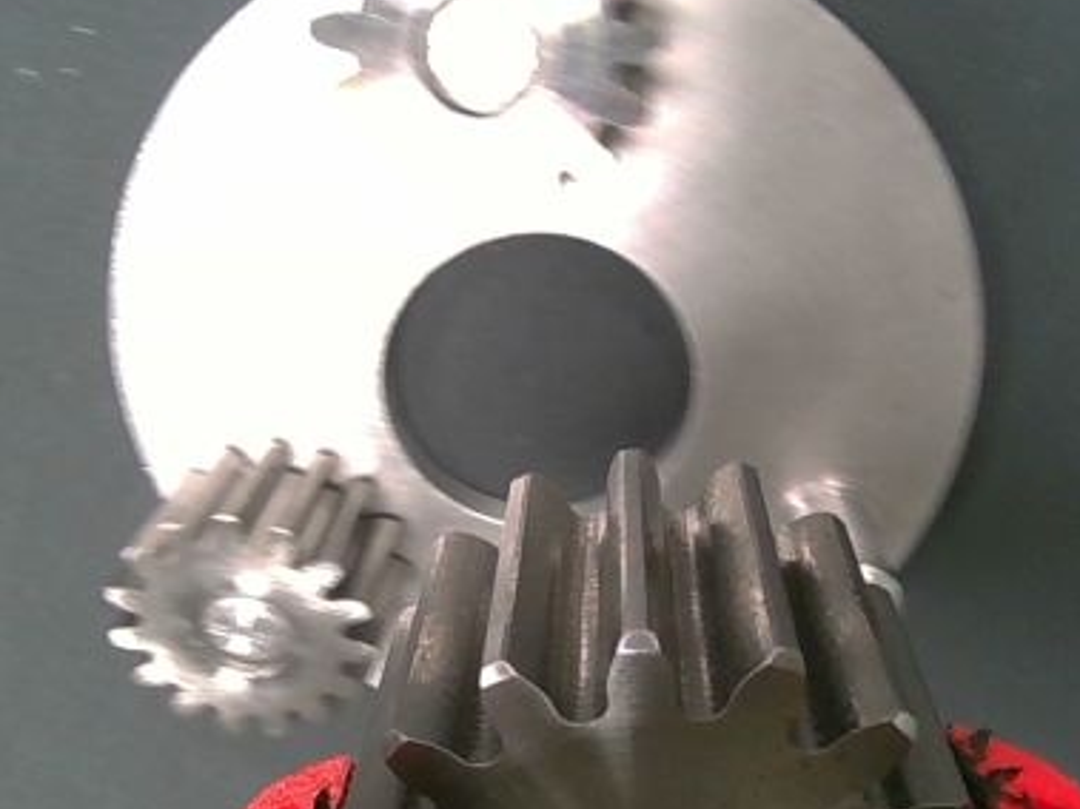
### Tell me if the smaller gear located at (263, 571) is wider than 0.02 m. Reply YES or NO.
YES.

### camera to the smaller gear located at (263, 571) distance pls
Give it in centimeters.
16.3 cm.

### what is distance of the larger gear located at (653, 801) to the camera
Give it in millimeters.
80 mm.

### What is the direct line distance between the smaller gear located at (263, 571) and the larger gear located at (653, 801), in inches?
3.8 in.

